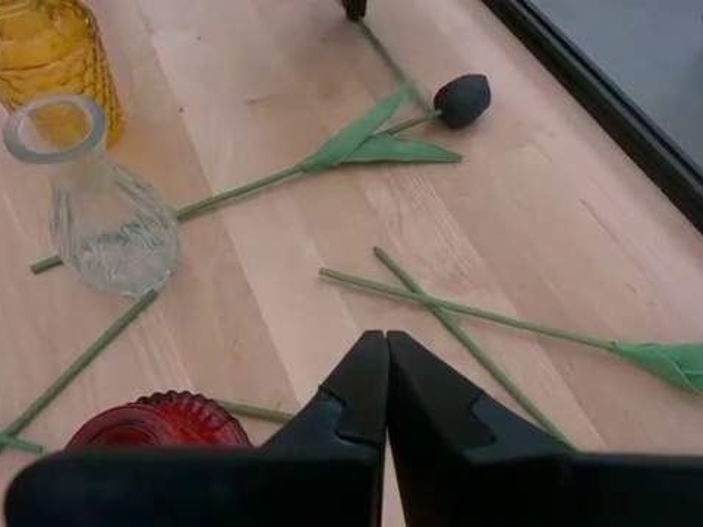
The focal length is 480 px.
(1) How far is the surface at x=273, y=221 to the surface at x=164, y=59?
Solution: approx. 0.179 m
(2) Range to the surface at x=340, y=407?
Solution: approx. 0.068 m
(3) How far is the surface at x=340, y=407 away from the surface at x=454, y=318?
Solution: approx. 0.222 m
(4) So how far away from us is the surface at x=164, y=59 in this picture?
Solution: approx. 0.369 m
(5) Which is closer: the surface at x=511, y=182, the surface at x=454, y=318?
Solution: the surface at x=454, y=318
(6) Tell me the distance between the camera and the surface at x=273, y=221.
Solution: approx. 0.303 m
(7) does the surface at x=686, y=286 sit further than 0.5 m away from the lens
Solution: no
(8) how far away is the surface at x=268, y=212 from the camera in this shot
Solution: approx. 0.306 m
